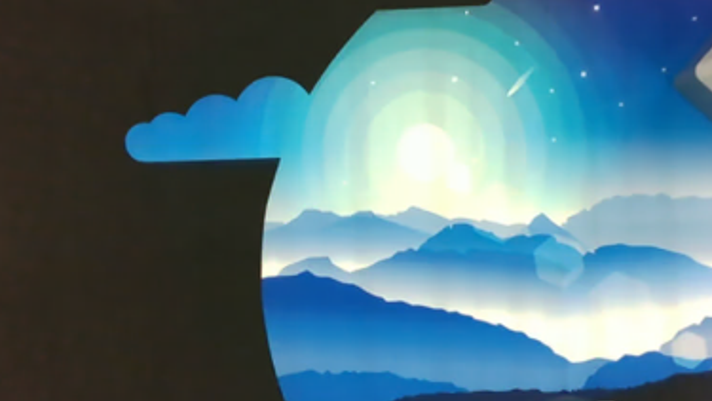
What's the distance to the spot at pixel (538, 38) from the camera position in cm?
43.6

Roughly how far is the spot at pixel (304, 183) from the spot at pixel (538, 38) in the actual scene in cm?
14.2

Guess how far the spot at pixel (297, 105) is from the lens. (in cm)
44.7

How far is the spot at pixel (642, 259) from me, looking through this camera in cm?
43.4

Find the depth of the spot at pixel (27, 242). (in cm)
46.1

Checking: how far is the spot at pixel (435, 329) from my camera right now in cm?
44.4

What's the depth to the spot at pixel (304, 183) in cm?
44.8

